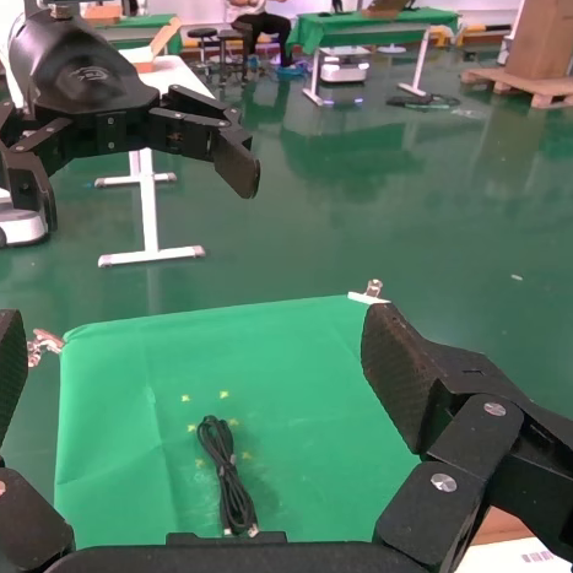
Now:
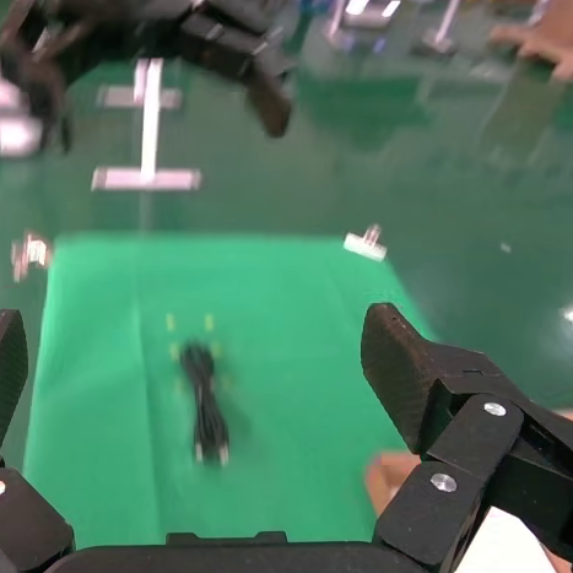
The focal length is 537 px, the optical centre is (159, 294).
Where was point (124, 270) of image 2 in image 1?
[134, 349]
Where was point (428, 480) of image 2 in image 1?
on the gripper
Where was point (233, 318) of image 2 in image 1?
[248, 385]
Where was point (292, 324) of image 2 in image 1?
[308, 385]
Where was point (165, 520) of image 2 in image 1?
out of view
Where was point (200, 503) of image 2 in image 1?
out of view
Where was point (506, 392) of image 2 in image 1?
on the gripper
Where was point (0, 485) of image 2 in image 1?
on the gripper
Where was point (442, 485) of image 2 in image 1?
on the gripper
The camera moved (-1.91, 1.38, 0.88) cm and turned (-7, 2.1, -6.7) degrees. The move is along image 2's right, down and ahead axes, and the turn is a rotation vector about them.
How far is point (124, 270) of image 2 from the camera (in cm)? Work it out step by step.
Match in image 1: (134, 349)
Lens distortion: small
Without the rotation = (134, 349) rotated by (7, -2.1, 6.7) degrees = (112, 279)
Parallax in x = 112 - 124 = -12 px
Pixels from centre = 112 - 159 = -47 px
Depth = (focal length * move right - pixels from centre * move ahead) / parallax = (537 * (-1.91) - (-47) * 0.88) / (-12) = (-1025.67 - (-41.36)) / (-12) = -984.31 / (-12) = 82.0 cm
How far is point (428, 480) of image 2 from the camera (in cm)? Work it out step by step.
Match in image 1: it moves with the camera, so can't triangulate
Depth by eye: about 8.1 cm
